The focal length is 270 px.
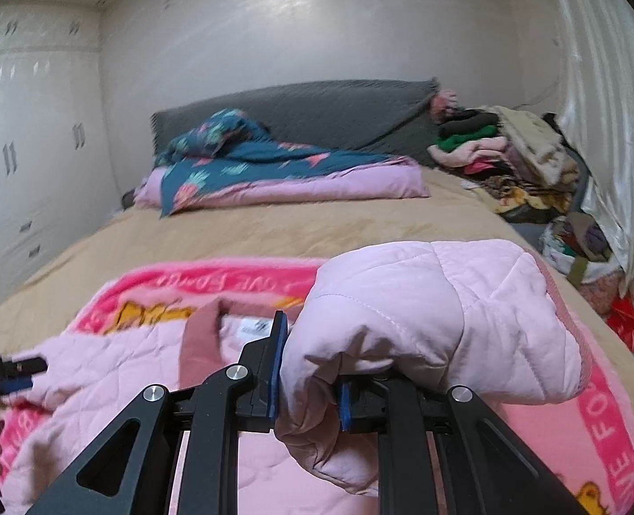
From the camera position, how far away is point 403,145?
1.663m

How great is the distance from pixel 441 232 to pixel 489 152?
0.837m

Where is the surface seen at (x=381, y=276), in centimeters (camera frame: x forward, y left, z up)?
(9.7, -2.3, -0.7)

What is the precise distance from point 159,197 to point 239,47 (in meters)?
1.404

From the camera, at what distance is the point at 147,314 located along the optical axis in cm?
47.7

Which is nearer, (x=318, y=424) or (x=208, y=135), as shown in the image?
(x=318, y=424)

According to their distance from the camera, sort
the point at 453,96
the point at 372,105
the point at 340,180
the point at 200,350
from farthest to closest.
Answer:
the point at 372,105 → the point at 453,96 → the point at 340,180 → the point at 200,350

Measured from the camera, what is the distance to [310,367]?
7.6cm

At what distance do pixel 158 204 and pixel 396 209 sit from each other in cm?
116.6

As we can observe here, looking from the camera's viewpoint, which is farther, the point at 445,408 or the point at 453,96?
the point at 453,96

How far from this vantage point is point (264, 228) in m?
0.886

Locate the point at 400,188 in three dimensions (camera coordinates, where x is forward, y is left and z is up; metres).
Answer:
(1.051, -0.340, 0.277)

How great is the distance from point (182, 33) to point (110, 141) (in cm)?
129.6

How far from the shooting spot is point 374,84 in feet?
5.344

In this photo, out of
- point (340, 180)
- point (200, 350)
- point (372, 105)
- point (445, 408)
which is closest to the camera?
point (445, 408)

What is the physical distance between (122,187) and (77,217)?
2.071 feet

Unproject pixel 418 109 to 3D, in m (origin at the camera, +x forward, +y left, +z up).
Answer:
(1.557, -0.691, 0.990)

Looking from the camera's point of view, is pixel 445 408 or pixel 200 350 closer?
pixel 445 408

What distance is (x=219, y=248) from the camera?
784mm

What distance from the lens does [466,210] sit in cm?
89.5

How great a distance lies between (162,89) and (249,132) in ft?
3.990

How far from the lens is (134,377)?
29.2 cm

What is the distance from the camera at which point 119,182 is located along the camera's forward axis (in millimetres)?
2187
